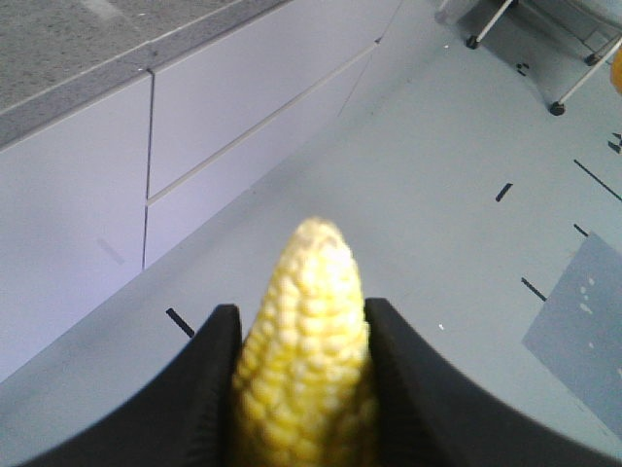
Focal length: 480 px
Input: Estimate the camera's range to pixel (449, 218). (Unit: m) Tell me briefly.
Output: Looks like 1.66 m.
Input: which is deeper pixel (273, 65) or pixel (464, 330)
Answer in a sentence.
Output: That's pixel (464, 330).
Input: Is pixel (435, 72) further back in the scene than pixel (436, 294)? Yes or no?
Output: yes
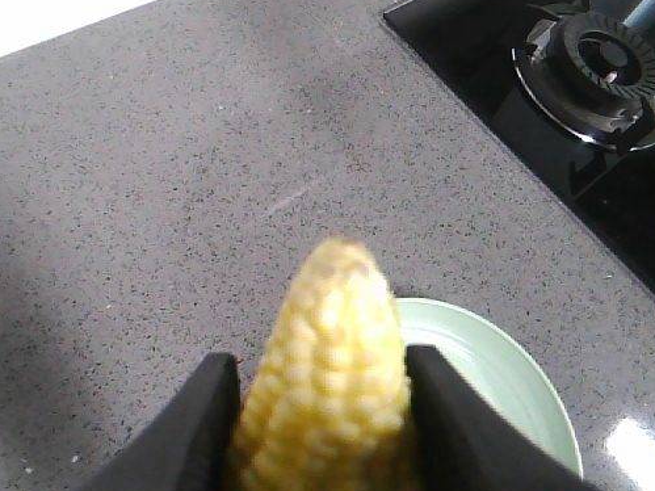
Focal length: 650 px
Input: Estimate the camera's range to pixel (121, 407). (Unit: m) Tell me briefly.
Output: Looks like 0.39 m.
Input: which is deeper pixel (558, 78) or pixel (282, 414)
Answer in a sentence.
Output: That's pixel (558, 78).
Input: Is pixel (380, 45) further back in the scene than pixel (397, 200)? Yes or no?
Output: yes
